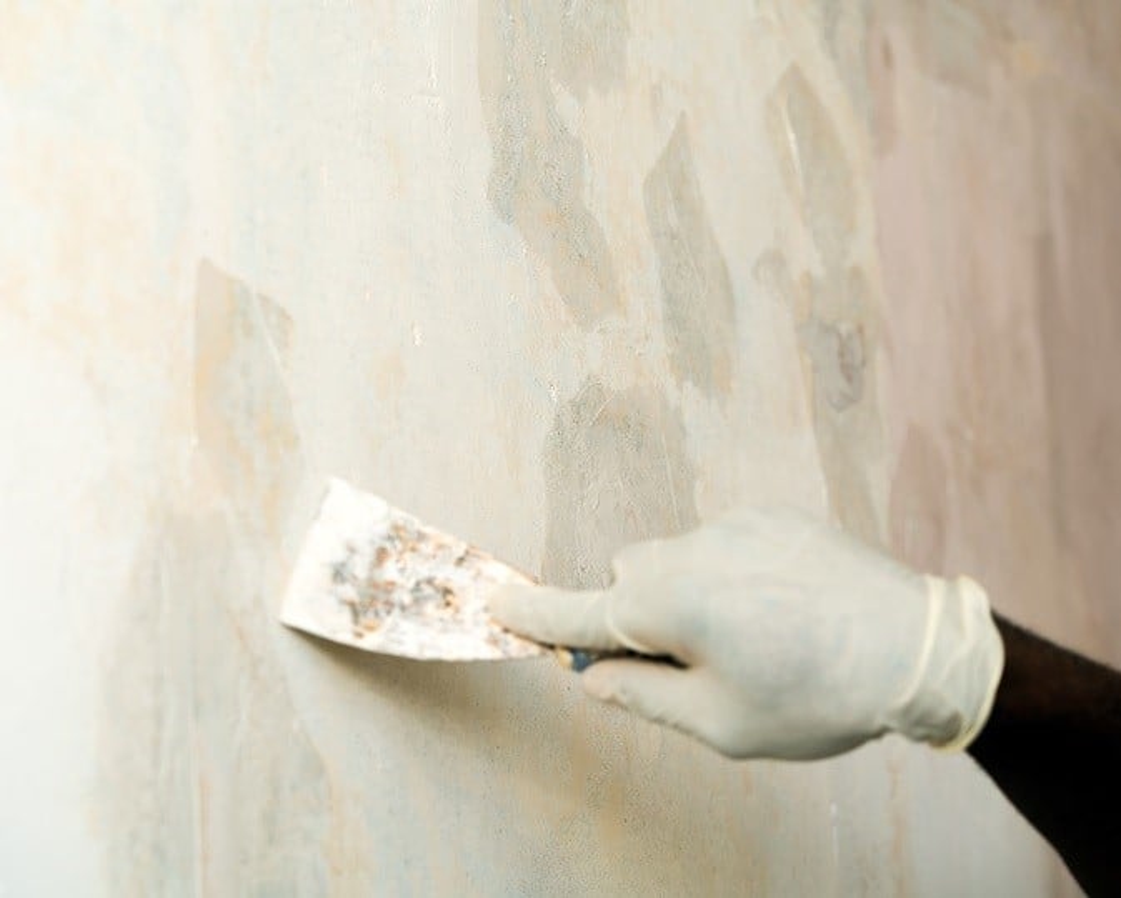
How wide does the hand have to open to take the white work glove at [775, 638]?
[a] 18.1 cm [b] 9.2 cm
b
